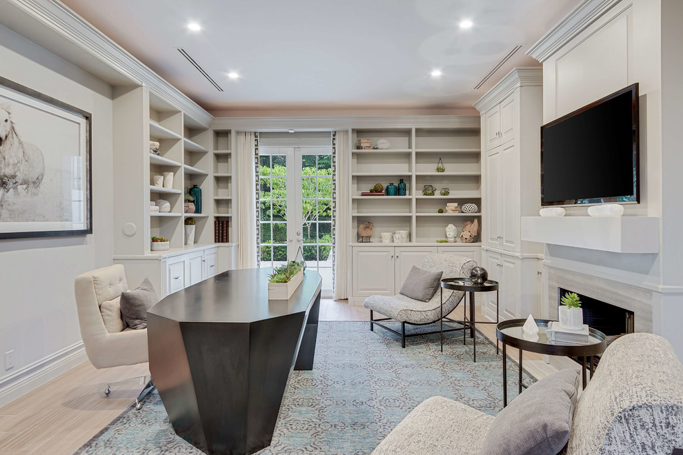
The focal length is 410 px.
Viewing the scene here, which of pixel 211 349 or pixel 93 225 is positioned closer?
pixel 211 349

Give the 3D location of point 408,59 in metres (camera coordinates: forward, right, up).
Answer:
(4.10, 0.67, 1.68)

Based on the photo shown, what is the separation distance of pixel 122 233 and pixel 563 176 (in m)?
3.90

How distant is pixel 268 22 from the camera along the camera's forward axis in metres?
3.29

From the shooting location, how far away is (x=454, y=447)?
1.40 m

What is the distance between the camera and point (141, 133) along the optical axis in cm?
394

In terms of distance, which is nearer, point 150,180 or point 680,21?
point 680,21

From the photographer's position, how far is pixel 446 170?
6.19 m

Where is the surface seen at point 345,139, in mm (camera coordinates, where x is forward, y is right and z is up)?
(6078, 66, 1304)

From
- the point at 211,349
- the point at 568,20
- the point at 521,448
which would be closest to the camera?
the point at 521,448

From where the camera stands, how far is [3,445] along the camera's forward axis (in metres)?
2.16

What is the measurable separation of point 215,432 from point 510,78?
4.15 metres

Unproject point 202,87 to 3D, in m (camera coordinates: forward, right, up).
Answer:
(4.92, -1.67, 1.68)

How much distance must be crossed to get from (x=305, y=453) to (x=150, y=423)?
0.97m

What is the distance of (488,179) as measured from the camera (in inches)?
206

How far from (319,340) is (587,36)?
10.9 ft

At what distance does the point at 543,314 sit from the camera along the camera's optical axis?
3.91 metres

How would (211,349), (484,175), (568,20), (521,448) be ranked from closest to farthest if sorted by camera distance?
1. (521,448)
2. (211,349)
3. (568,20)
4. (484,175)

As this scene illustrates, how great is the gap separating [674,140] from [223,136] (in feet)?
17.9

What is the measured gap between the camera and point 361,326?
459cm

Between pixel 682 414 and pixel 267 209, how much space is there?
5854 mm

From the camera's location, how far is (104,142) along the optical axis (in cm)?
384
